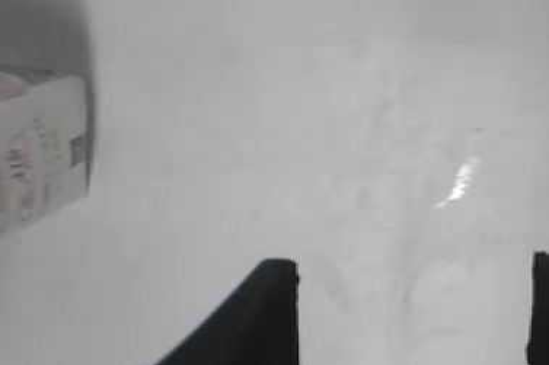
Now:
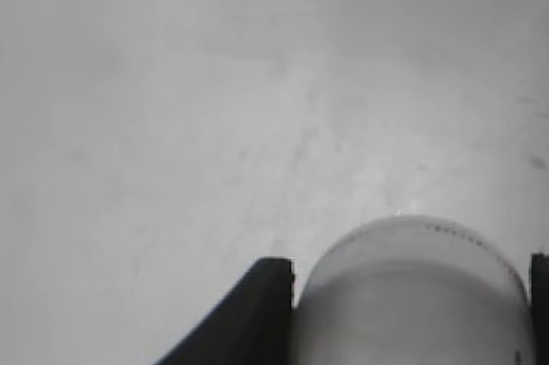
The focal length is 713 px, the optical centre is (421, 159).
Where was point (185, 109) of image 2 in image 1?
[287, 89]
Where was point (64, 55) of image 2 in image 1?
[196, 50]
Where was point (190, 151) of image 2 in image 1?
[291, 123]
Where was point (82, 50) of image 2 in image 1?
[209, 45]
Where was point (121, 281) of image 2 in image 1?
[240, 229]
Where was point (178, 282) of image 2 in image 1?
[283, 230]
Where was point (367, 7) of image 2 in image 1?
[427, 0]
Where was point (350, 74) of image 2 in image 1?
[415, 55]
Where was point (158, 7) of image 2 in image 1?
[265, 9]
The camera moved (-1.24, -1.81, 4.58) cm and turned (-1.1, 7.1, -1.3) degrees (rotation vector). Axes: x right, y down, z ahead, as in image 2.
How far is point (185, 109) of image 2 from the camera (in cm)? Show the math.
In image 1: (287, 89)
Lens distortion: small
With the camera's turn undone = (287, 89) rotated by (1.1, -7.1, 1.3) degrees = (194, 69)
Parallax in y = 69 − 109 = -40 px
Pixels from centre = 69 − 159 = -90 px
Depth = (focal length × move down − pixels from centre × move ahead) / parallax = (713 × (-1.81) − (-90) × 4.58) / (-40) = (-1290.53 − (-412.2)) / (-40) = -878.33 / (-40) = 22.0 cm
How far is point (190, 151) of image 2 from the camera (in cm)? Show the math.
In image 1: (291, 123)
Lens distortion: small
With the camera's turn undone = (291, 123) rotated by (1.1, -7.1, 1.3) degrees = (198, 104)
Parallax in y = 104 − 151 = -47 px
Pixels from centre = 104 − 159 = -55 px
Depth = (focal length × move down − pixels from centre × move ahead) / parallax = (713 × (-1.81) − (-55) × 4.58) / (-47) = (-1290.53 − (-251.9)) / (-47) = -1038.63 / (-47) = 22.1 cm
